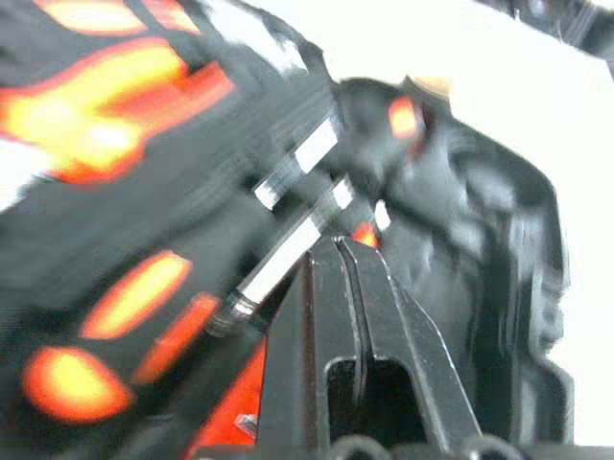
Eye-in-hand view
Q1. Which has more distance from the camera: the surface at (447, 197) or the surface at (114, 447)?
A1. The surface at (447, 197)

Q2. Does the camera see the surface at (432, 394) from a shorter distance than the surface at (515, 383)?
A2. Yes

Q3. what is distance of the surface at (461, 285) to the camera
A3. 6.1 in

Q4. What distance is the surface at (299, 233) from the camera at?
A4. 5.4 in

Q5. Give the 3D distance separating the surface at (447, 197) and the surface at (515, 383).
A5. 3.4 in

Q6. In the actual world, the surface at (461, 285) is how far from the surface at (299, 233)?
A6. 2.8 in

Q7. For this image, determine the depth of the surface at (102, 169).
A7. 4.8 in

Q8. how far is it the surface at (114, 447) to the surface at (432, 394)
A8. 2.9 in

